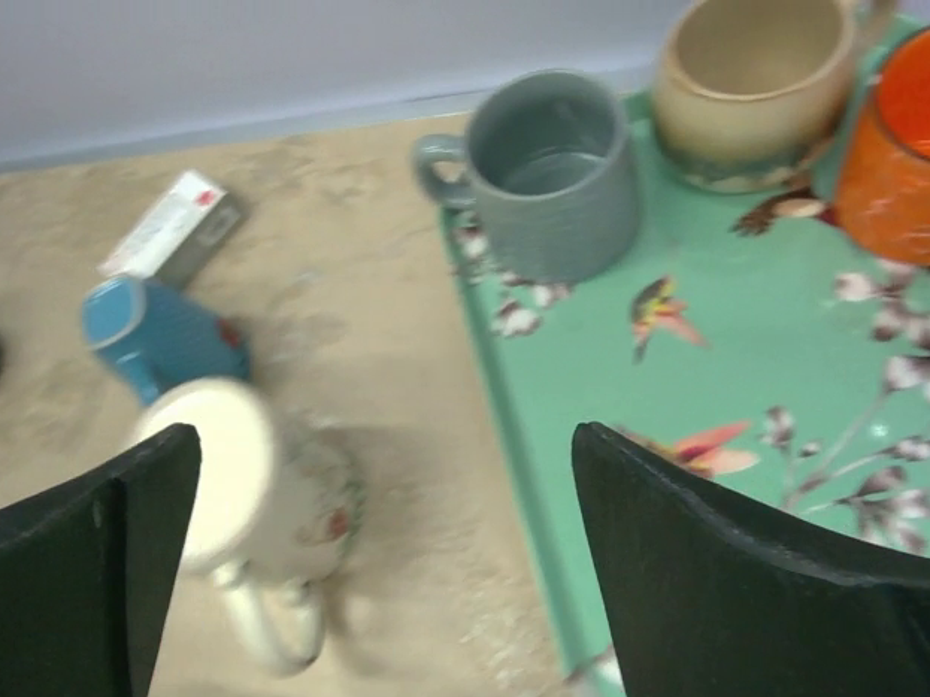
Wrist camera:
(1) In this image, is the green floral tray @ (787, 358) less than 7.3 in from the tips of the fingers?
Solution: No
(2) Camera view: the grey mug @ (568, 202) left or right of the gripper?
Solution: Right
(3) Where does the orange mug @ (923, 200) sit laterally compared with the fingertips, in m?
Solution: Right 0.245 m
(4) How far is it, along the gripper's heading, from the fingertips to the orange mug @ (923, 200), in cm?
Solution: 16.2 cm
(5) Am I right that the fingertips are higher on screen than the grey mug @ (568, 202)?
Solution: No
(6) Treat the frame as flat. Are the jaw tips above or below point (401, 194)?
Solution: Below
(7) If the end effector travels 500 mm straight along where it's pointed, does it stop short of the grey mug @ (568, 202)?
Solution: No
